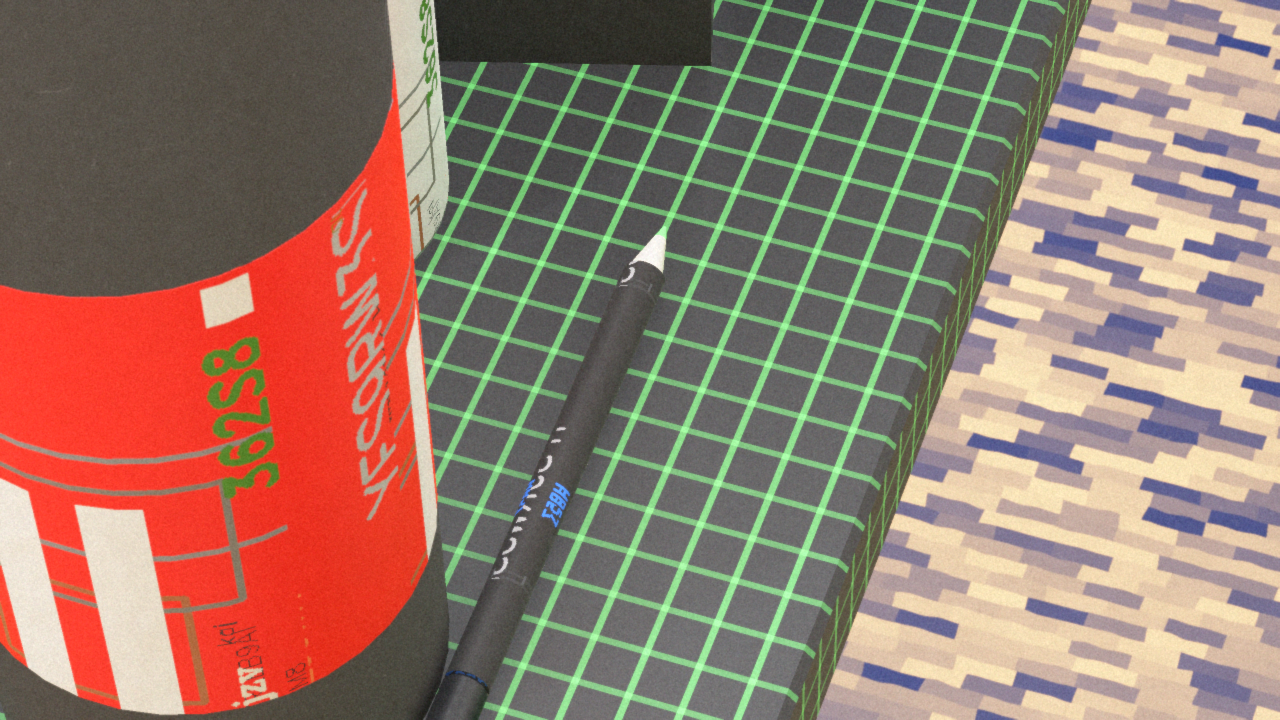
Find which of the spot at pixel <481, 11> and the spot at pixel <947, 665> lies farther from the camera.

spot at pixel <947, 665>

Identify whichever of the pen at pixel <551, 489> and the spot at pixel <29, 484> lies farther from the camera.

pen at pixel <551, 489>

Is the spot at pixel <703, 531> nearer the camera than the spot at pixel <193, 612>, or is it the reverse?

spot at pixel <193, 612>

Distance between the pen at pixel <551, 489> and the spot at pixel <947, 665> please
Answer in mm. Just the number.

1133

